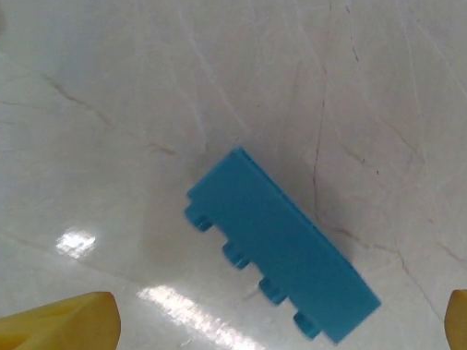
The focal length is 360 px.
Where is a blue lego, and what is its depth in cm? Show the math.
Location: (269, 234)
Endpoints: (206, 174), (352, 329)
Size in pixels = sqrt((352 - 206)**2 + (329 - 174)**2) = 213 px
Physical size ~ 6.3 cm
Distance = focal length * physical size / size in pixels = 360 * 6.3 / 213 = 10.6 cm
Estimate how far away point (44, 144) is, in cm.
12.3
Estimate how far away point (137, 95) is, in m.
0.12
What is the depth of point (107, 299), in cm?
8.9
